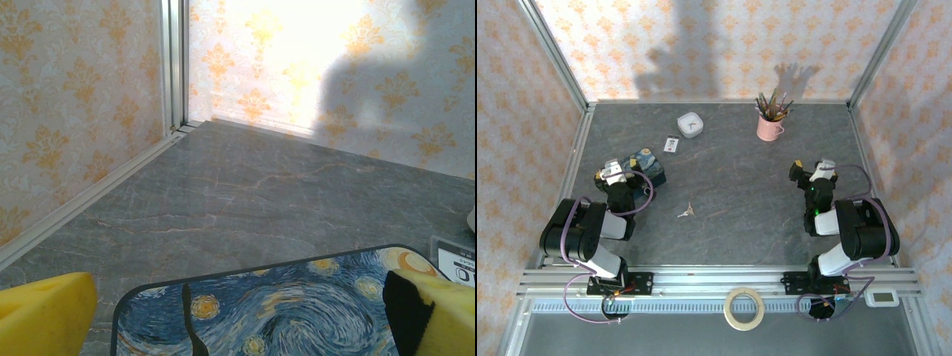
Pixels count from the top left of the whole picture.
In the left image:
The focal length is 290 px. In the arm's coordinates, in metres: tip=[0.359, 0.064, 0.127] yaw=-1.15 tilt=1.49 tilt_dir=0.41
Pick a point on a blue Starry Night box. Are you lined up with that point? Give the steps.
Blue Starry Night box: pixel (297, 304)
Where the gripper would land if lowered straight down: (226, 355)
Error right in the image ≈ 0.032 m
Error up in the image ≈ 0.026 m
Image right, in the arm's axes = (cos(yaw), sin(yaw)) = (cos(-1.15), sin(-1.15)) = (0.408, -0.913)
Image up, in the arm's axes = (-sin(yaw), cos(yaw)) = (0.913, 0.408)
Move = error right · image right + error up · image up = 0.032 · (0.408, -0.913) + 0.026 · (0.913, 0.408) = (0.037, -0.019) m
Goal = tip + move = (0.359, 0.064) + (0.037, -0.019) = (0.396, 0.045) m
Distance to move = √(0.037² + (-0.019)²) = 0.042 m
Lined up (within 0.02 m)? 0.042 ≥ 0.02, so no
